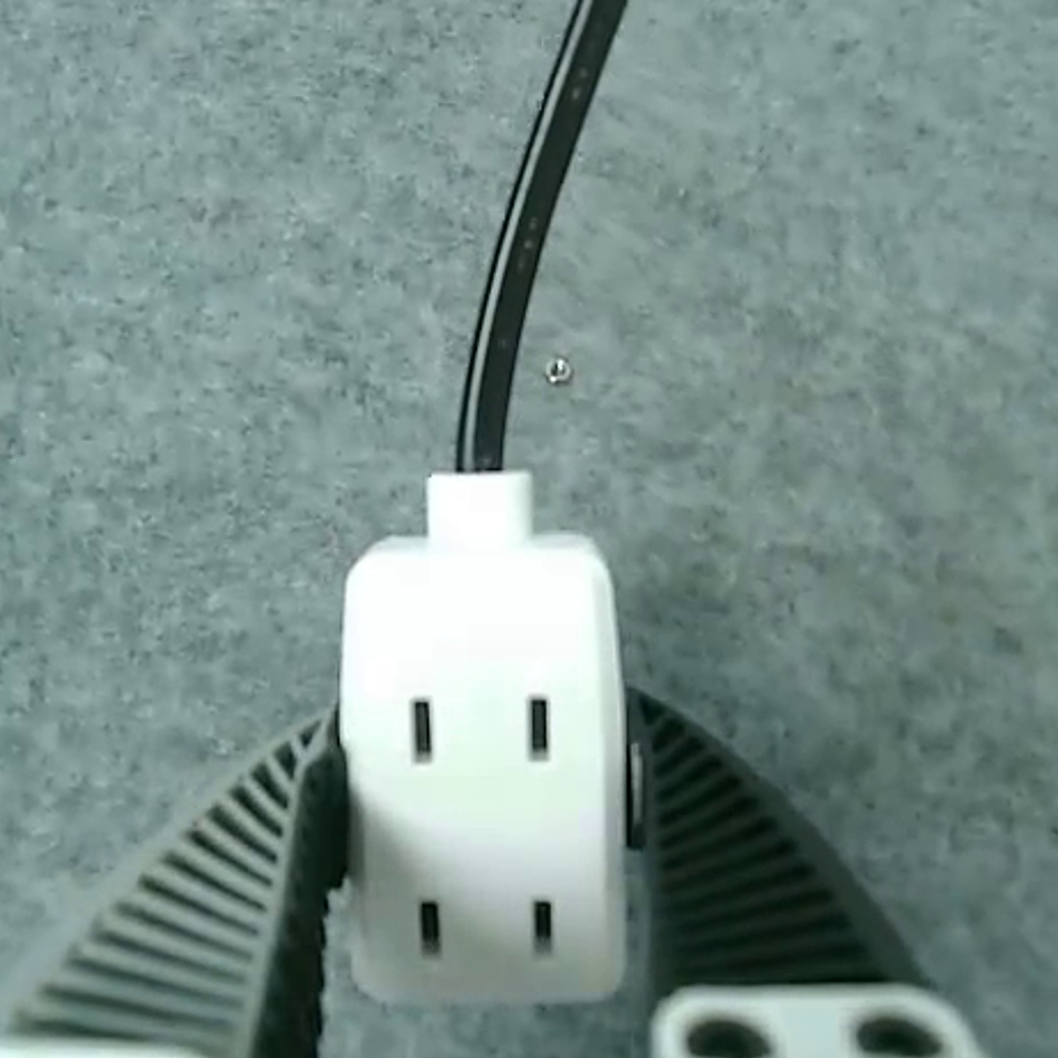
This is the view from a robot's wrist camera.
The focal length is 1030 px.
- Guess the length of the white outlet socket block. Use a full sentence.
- The longest measurement of the white outlet socket block is around 57 mm.
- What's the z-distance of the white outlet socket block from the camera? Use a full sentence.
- In this image, the depth of the white outlet socket block is roughly 108 mm.
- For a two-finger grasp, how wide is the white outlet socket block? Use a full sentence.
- From the image, the width of the white outlet socket block is estimated at 30 mm.
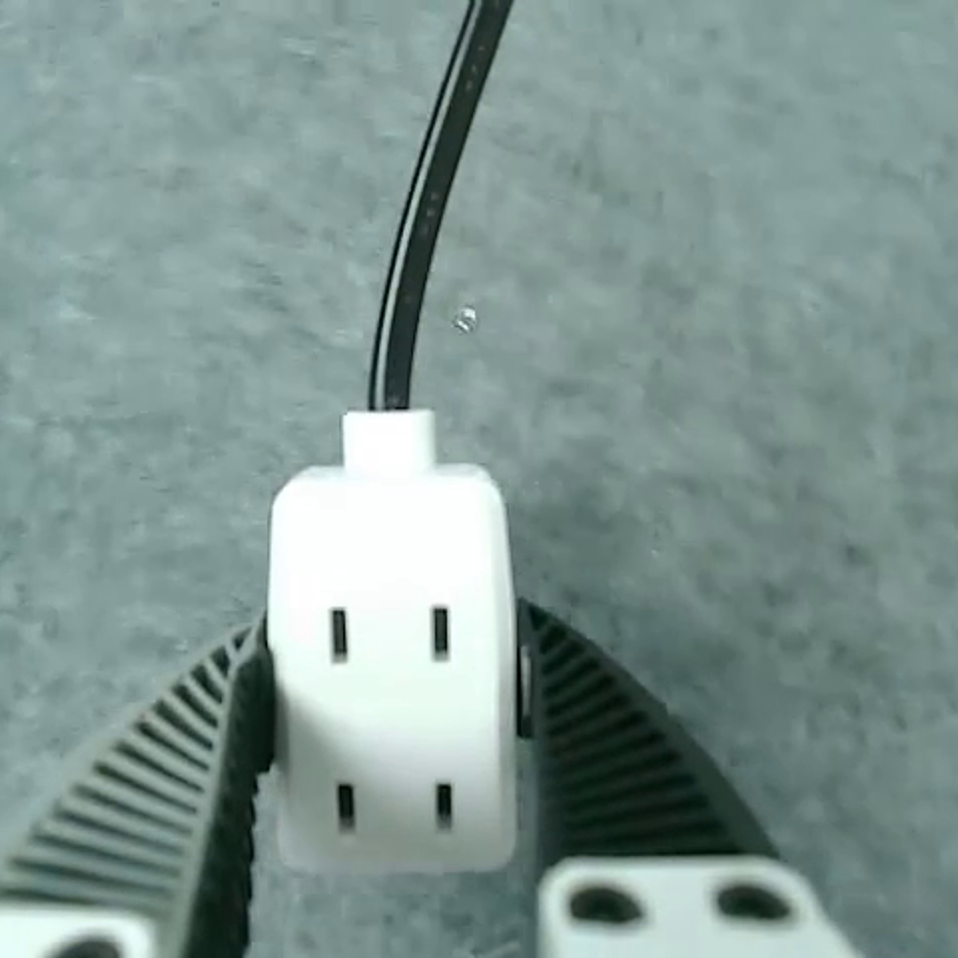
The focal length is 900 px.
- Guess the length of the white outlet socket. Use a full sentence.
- The longest measurement of the white outlet socket is around 56 mm.
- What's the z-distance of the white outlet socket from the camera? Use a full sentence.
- In this image, the depth of the white outlet socket is roughly 109 mm.
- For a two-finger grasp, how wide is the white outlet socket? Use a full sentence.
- From the image, the width of the white outlet socket is estimated at 30 mm.
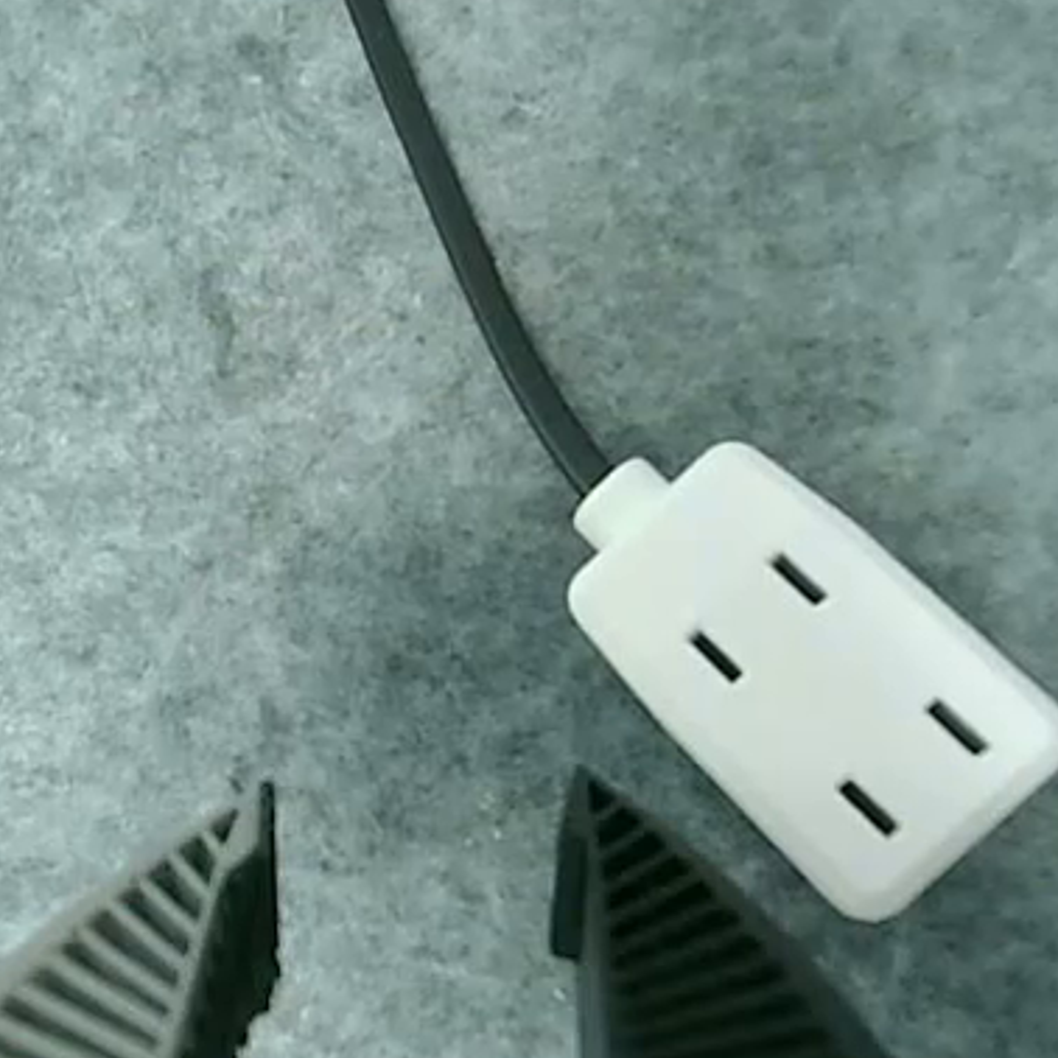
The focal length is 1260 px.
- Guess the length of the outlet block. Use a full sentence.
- The longest measurement of the outlet block is around 55 mm.
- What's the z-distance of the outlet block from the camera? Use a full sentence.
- In this image, the depth of the outlet block is roughly 131 mm.
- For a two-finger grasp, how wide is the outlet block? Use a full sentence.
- From the image, the width of the outlet block is estimated at 29 mm.
